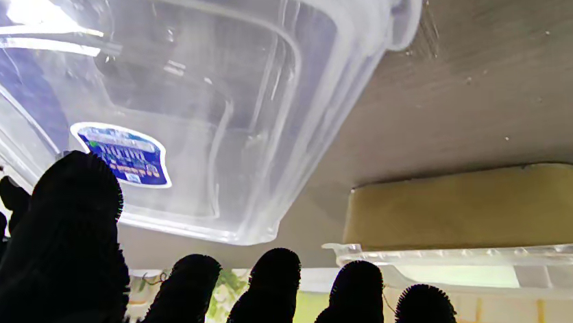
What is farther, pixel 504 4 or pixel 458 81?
pixel 458 81

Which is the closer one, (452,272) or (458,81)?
(458,81)

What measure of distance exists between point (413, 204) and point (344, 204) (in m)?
0.085

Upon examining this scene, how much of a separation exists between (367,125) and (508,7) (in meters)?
0.098

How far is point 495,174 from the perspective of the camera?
0.859ft

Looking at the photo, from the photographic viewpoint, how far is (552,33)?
6.52 inches

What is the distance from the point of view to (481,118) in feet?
0.725

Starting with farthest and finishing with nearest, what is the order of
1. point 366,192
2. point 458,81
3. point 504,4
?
point 366,192 > point 458,81 > point 504,4

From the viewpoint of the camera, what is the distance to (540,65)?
182 millimetres

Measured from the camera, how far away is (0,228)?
24.7 centimetres

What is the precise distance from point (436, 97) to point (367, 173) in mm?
101

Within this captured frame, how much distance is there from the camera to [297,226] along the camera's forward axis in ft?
1.448

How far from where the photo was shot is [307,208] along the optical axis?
15.24 inches

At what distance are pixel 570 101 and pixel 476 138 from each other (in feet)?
0.154

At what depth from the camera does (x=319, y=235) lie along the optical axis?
45.8cm

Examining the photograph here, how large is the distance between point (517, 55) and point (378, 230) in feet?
0.485

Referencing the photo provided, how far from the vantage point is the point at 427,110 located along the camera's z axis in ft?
0.725

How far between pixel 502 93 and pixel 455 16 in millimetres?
60

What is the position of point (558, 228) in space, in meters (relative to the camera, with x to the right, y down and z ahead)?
(0.143, 0.035, 0.228)

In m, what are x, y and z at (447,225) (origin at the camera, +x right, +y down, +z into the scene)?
(0.101, 0.041, 0.263)

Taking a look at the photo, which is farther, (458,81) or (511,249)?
(511,249)

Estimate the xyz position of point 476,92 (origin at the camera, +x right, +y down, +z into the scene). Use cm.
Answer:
(9.2, -3.4, 20.3)

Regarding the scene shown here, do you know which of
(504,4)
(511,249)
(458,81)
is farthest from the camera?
(511,249)
